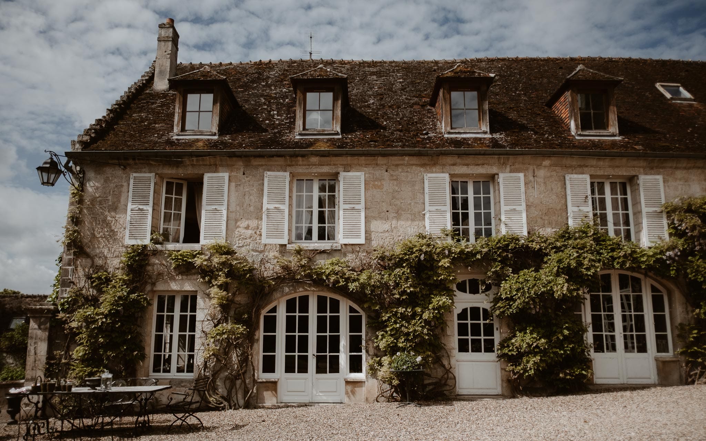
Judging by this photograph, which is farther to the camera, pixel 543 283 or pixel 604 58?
pixel 604 58

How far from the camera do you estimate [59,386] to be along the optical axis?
8.40 metres

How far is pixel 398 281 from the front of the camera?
8766mm

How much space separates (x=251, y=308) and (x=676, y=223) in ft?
27.4

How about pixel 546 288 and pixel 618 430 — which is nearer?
pixel 618 430

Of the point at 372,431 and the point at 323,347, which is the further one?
the point at 323,347

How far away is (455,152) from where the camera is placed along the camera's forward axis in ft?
30.8

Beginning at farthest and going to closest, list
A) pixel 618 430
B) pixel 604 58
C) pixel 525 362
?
pixel 604 58, pixel 525 362, pixel 618 430

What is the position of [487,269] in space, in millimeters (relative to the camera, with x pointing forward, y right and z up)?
(9125, 2575, -946)

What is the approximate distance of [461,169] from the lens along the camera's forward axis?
31.5 ft

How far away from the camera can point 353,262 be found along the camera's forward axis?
922cm

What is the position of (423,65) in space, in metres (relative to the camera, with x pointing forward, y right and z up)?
(12.81, 1.89, 4.17)

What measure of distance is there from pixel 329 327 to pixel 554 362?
4105mm

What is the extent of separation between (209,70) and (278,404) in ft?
23.5

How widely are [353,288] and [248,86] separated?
6.22 meters

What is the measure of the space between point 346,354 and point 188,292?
3309 millimetres

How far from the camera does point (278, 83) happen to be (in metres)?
12.0

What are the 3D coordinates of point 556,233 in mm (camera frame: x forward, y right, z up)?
(9156, 3901, -255)

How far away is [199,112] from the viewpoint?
34.3 feet

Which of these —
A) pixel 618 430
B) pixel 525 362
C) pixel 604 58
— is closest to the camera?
pixel 618 430

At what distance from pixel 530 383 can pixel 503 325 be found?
111 cm

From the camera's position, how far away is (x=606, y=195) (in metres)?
9.77

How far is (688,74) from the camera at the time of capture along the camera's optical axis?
12555mm
